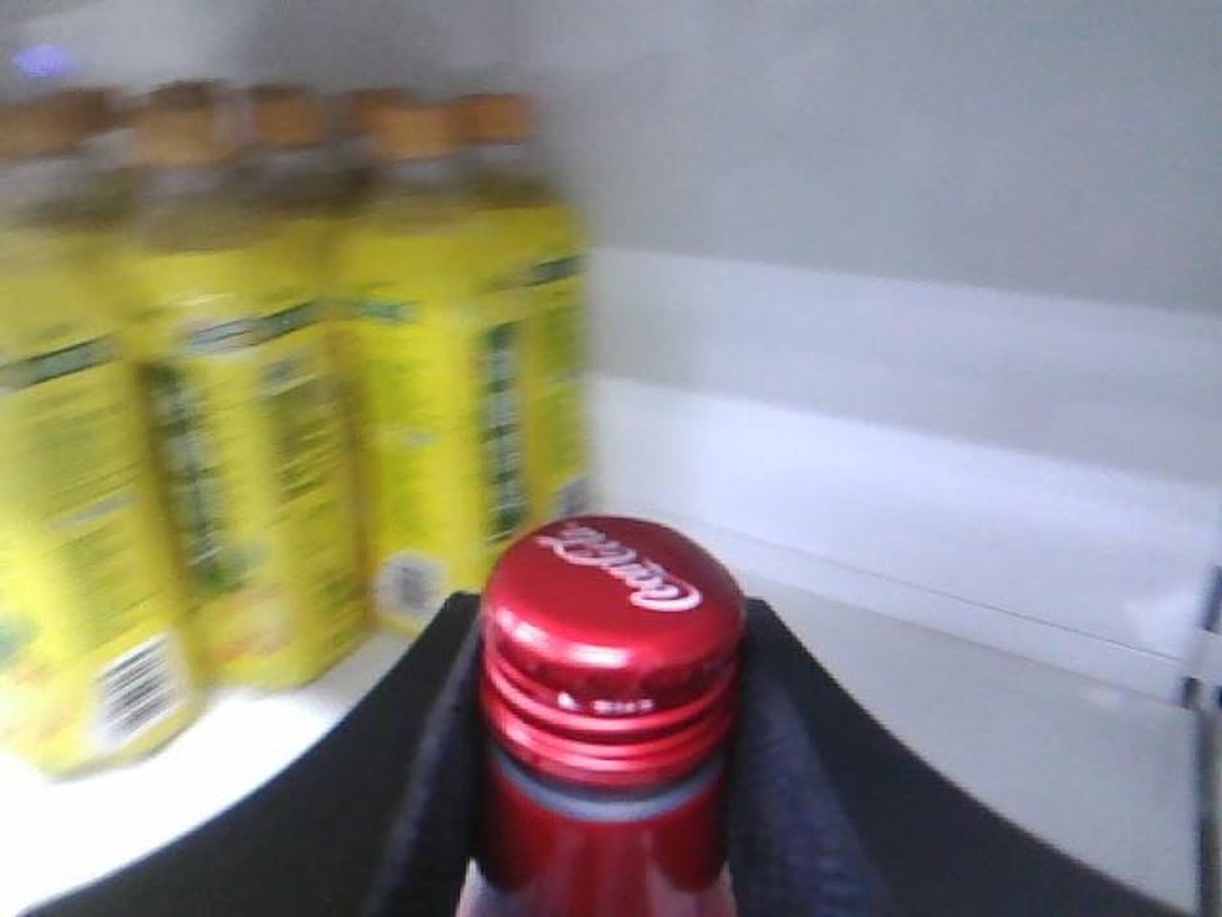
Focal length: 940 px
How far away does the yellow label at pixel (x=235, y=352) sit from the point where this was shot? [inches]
Maybe 12.3in.
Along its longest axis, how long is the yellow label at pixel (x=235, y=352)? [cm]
I'd guess 16.5cm.
